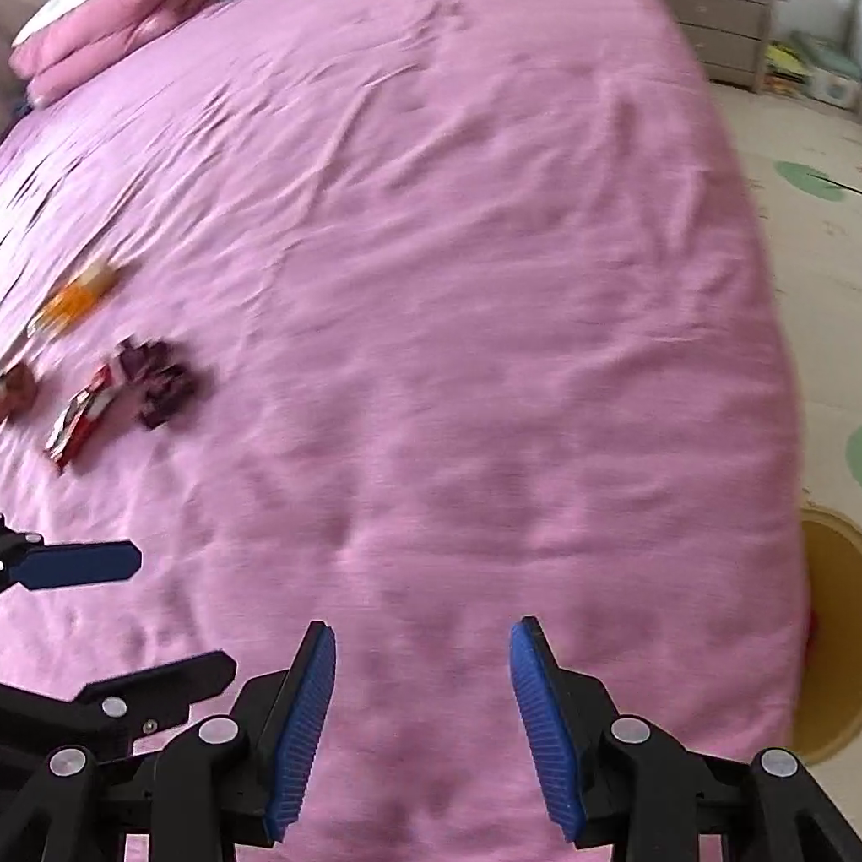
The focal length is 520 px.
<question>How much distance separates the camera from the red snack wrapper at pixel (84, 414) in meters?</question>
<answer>0.373</answer>
